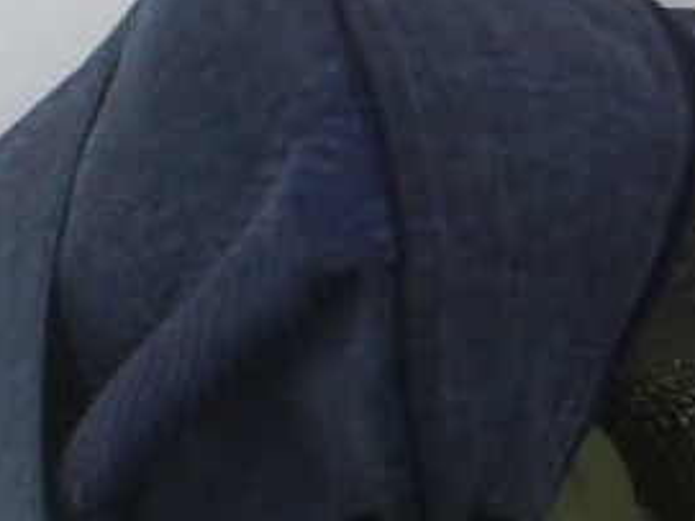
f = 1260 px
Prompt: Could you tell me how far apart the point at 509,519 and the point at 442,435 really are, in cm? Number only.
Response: 1.0

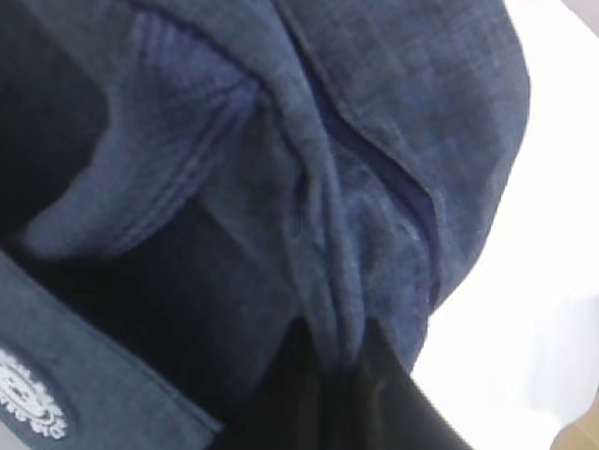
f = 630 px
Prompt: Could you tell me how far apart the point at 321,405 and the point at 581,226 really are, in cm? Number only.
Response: 47.2

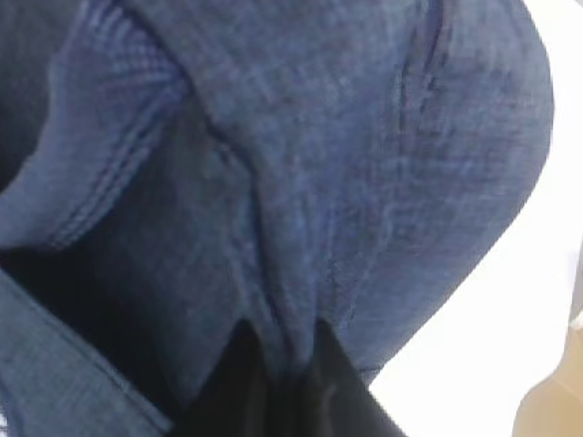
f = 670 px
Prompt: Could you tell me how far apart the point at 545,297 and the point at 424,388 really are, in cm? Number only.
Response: 14.5

